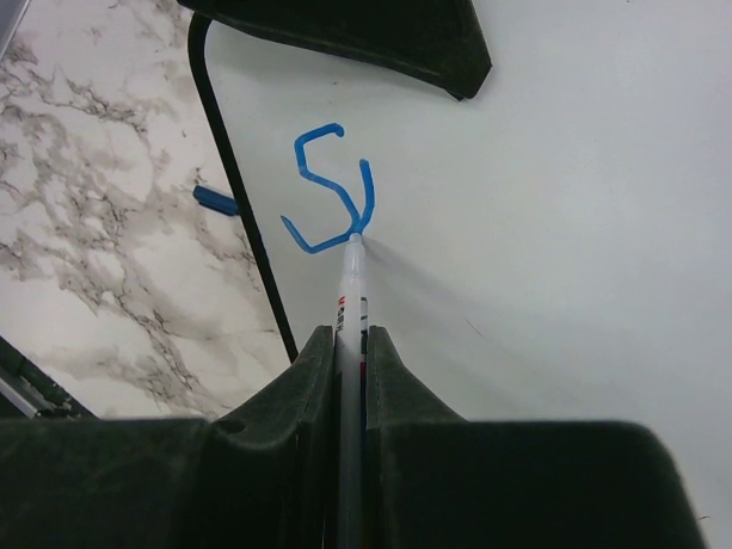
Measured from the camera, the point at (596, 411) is 8 inches away.
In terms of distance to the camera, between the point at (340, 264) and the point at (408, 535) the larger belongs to the point at (340, 264).
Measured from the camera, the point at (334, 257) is 8 inches away.
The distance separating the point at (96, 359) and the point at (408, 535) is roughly 17 inches.
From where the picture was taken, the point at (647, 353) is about 7 inches away.
